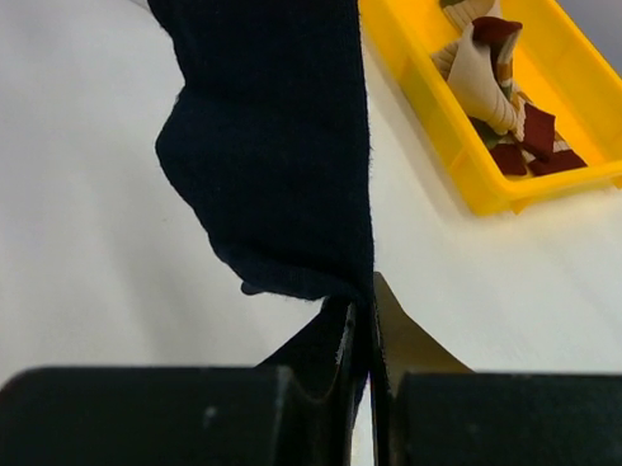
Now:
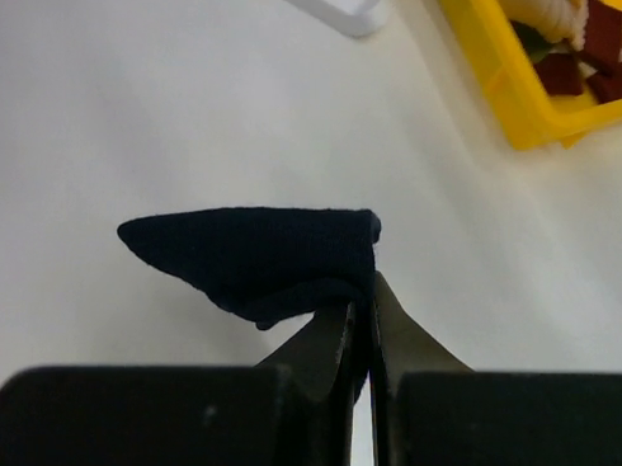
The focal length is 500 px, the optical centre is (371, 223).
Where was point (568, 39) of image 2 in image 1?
[512, 132]
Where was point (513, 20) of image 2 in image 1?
[469, 116]
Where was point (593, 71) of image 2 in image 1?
[533, 158]
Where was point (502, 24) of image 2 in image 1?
[461, 117]
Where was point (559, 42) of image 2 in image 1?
[505, 134]
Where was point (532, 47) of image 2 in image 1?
[485, 137]
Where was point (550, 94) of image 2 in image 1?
[501, 171]
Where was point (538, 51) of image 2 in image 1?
[490, 141]
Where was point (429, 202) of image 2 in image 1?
[408, 253]
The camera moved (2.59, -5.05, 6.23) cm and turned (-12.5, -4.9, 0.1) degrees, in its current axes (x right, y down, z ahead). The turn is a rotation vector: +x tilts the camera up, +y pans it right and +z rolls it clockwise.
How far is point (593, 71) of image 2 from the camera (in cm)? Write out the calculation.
In image 1: (533, 158)
Lens distortion: small
With the camera's turn undone = (533, 158) rotated by (12.5, 4.9, -0.1) degrees = (592, 37)
Disparity in y = 37 - 71 = -34 px
Pixels from centre = 37 - 223 = -186 px
Depth = (focal length × move down - pixels from centre × move ahead) / disparity = (500 × (-5.05) - (-186) × 6.23) / (-34) = (-2525 - (-1158.78)) / (-34) = -1366.22 / (-34) = 40.2 cm
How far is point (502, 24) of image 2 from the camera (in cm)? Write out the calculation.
In image 1: (461, 117)
Lens distortion: small
With the camera's turn undone = (461, 117) rotated by (12.5, 4.9, -0.1) degrees = (514, -8)
Disparity in y = -8 - 24 = -32 px
Pixels from centre = -8 - 223 = -231 px
Depth = (focal length × move down - pixels from centre × move ahead) / disparity = (500 × (-5.05) - (-231) × 6.23) / (-32) = (-2525 - (-1439.13)) / (-32) = -1085.87 / (-32) = 33.9 cm
